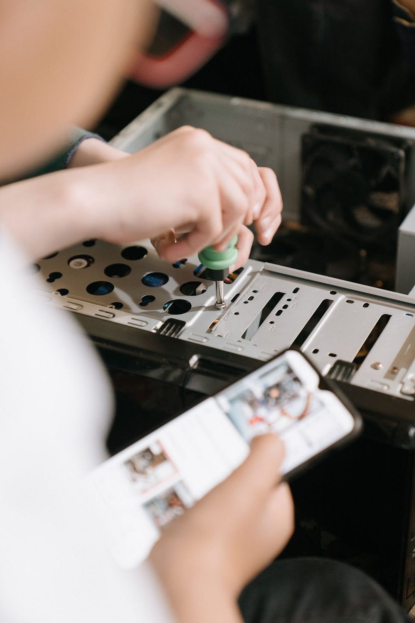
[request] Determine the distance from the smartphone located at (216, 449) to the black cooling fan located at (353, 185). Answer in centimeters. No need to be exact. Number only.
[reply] 41
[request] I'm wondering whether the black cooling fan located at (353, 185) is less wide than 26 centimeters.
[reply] Yes.
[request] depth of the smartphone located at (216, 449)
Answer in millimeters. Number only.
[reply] 571
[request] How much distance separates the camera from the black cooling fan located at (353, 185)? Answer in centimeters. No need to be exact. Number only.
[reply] 91
